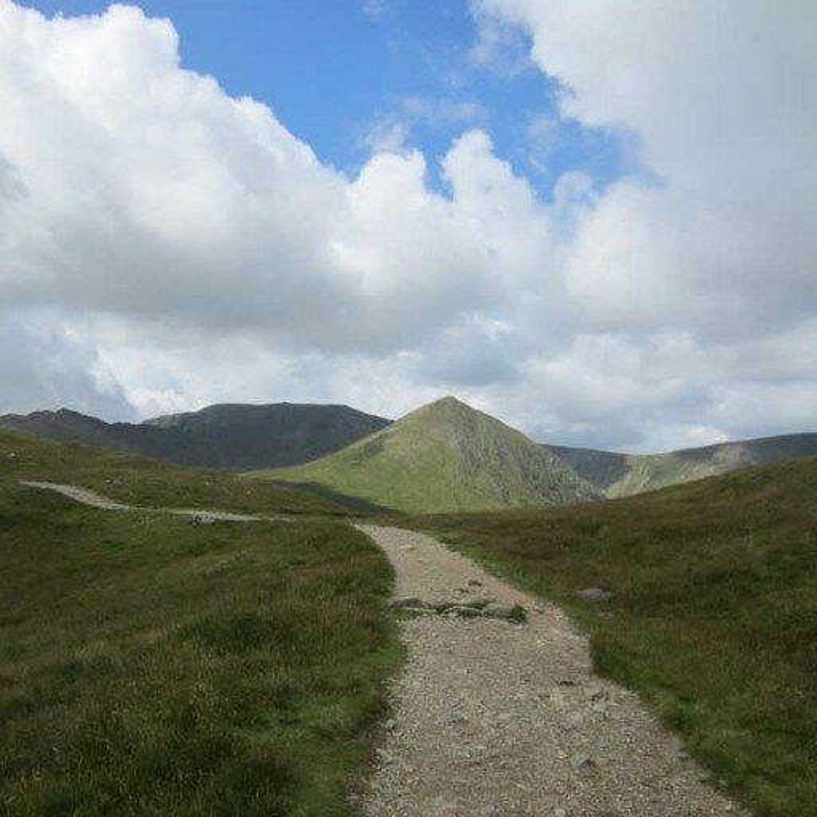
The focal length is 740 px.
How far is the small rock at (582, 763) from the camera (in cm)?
1086.7
